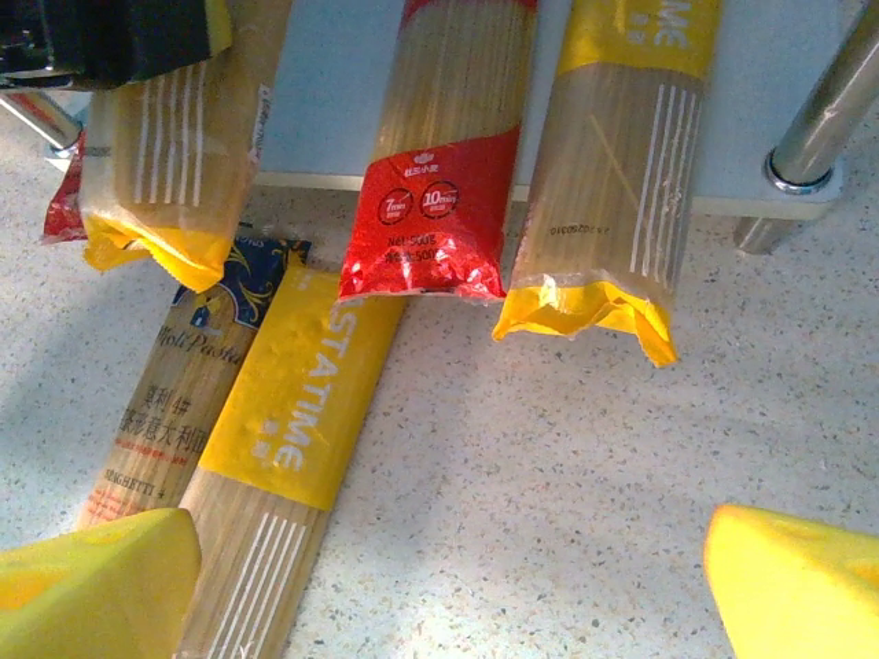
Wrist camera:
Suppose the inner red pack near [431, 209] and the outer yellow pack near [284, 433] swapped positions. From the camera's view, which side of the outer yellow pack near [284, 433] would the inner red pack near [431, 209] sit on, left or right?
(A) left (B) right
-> (A)
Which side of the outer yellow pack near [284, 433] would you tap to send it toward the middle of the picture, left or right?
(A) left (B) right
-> (A)
